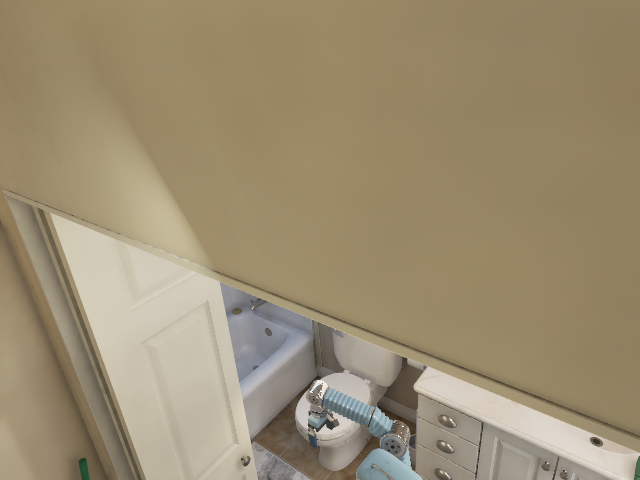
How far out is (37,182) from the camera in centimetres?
80.7

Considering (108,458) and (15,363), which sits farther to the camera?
(108,458)

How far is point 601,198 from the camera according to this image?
10.09 inches

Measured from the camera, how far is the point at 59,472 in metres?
1.32

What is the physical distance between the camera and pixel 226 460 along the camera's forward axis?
1.59 m

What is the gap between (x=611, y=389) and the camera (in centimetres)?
29.6

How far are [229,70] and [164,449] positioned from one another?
128.5 centimetres

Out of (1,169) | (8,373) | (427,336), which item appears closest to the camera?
(427,336)

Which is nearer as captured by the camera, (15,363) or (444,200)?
(444,200)

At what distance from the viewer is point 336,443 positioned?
7.755 ft

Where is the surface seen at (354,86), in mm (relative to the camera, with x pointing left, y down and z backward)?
(-26, -114, -328)

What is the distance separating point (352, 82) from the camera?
327 millimetres

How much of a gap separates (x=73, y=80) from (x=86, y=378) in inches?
35.31

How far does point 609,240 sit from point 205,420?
57.06 inches

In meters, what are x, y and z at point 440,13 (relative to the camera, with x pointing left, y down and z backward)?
(-0.074, -0.140, -0.271)

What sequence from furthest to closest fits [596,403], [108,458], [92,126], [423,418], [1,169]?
[423,418] > [108,458] > [1,169] > [92,126] > [596,403]

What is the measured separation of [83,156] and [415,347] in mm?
552

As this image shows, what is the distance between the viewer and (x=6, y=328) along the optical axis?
1.12 metres

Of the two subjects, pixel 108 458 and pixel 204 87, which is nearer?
pixel 204 87

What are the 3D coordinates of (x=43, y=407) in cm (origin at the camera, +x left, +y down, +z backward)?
(77.8, 47.1, -123.6)

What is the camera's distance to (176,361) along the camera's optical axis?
1.30m

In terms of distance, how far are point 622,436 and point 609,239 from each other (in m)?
0.15

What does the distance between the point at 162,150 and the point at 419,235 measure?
331 millimetres
